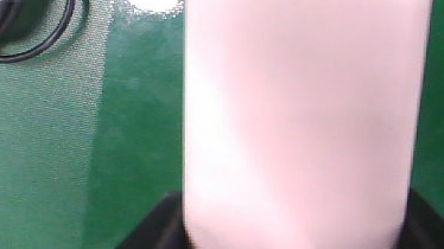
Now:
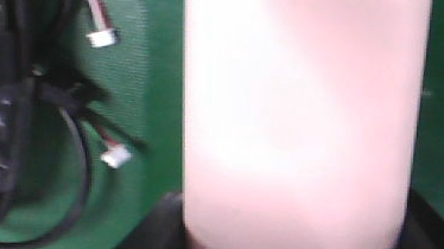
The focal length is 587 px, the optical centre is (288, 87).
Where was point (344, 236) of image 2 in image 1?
moved
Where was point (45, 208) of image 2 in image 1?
[33, 40]
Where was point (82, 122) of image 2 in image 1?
out of view
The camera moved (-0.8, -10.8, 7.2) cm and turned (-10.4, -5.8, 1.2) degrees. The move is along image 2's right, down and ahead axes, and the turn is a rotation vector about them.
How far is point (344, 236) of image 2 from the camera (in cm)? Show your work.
Same point in image 1: it moved, so can't triangulate
Depth by eye ≈ 10.0 cm
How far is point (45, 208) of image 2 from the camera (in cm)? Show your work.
Same point in image 1: (33, 40)
Lens distortion: small
Without the rotation = (33, 40) rotated by (10.4, 5.8, -1.2) degrees = (93, -61)
Shift in y = -61 − 208 = -269 px
Pixels from centre = -61 − 87 = -148 px
Depth = (focal length × move down − pixels from centre × move ahead) / shift = (587 × (-10.8) − (-148) × 7.2) / (-269) = (-6339.6 − (-1065.6)) / (-269) = -5274 / (-269) = 19.6 cm
